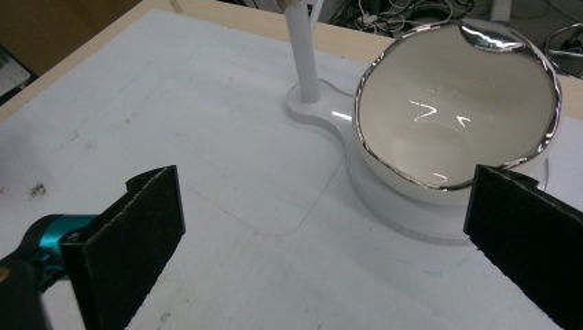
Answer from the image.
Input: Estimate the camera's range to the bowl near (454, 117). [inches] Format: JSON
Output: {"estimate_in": 10}
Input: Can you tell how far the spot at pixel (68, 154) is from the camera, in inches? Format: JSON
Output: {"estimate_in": 15}
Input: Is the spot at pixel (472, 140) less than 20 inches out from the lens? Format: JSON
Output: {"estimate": true}
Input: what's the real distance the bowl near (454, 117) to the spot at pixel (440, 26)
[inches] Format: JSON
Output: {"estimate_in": 3}
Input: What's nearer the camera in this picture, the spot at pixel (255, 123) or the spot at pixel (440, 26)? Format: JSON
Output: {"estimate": "spot at pixel (440, 26)"}
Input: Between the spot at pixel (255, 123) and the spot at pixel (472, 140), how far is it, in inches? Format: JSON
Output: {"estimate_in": 9}
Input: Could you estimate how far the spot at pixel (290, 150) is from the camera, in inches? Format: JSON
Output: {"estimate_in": 12}
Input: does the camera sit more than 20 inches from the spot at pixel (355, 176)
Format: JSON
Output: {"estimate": false}
